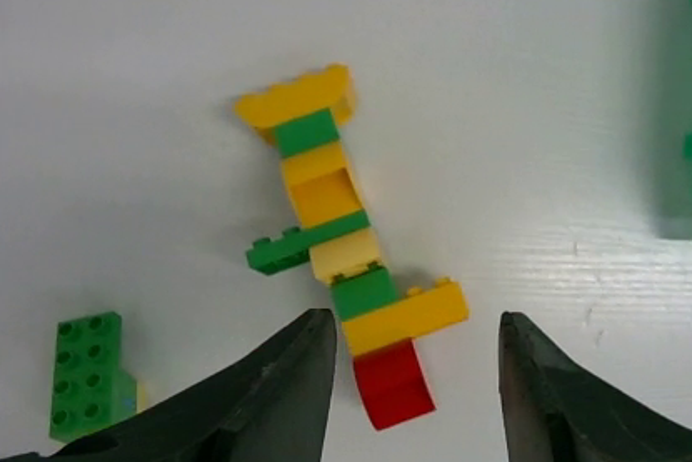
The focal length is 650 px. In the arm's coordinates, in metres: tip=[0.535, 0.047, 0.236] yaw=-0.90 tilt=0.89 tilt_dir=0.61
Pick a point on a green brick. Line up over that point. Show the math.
Green brick: at (307, 132)
Where the gripper would land: (404, 279)
Gap right in the picture ≈ -0.050 m
Gap up in the picture ≈ 0.078 m
Picture right, in the arm's axes = (cos(yaw), sin(yaw)) = (cos(-0.90), sin(-0.90)) = (0.622, -0.783)
Picture up, in the arm's axes = (-sin(yaw), cos(yaw)) = (0.783, 0.622)
Move = gap right × picture right + gap up × picture up = -0.050 × (0.622, -0.783) + 0.078 × (0.783, 0.622) = (0.030, 0.088) m
Target = tip + move = (0.535, 0.047) + (0.030, 0.088) = (0.565, 0.135) m
Length of the move = √(0.030² + 0.088²) = 0.093 m
Lined up before the move (within 0.02 m)? 0.093 ≥ 0.02, so no
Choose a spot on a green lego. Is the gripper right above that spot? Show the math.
Green lego: at (92, 399)
Where the gripper would land: (404, 279)
Gap right in the picture ≈ -0.161 m
Gap up in the picture ≈ -0.058 m
Picture right, in the arm's axes = (cos(yaw), sin(yaw)) = (cos(-0.90), sin(-0.90)) = (0.622, -0.783)
Picture up, in the arm's axes = (-sin(yaw), cos(yaw)) = (0.783, 0.622)
Move = gap right × picture right + gap up × picture up = -0.161 × (0.622, -0.783) + (-0.058) × (0.783, 0.622) = (-0.146, 0.090) m
Target = tip + move = (0.535, 0.047) + (-0.146, 0.090) = (0.389, 0.137) m
Length of the move = √((-0.146)² + 0.090²) = 0.172 m
Lined up (within 0.02 m)? 0.172 ≥ 0.02, so no
